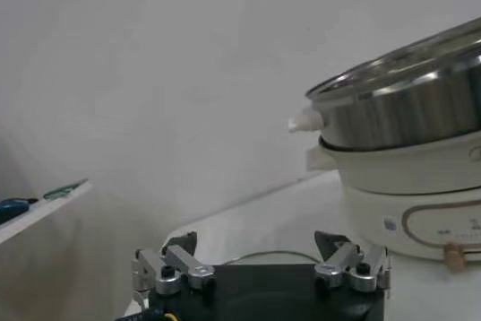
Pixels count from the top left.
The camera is 0.25 meters above the work surface.
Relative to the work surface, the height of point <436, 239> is 0.04 meters.
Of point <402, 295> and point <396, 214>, point <396, 214> is higher.
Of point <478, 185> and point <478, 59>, point <478, 185> is lower.
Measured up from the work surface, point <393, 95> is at 0.20 meters.
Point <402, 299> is 0.00 meters above the work surface.
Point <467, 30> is 0.22 meters above the work surface.
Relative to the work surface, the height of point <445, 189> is 0.09 meters.
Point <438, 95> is 0.19 meters above the work surface.
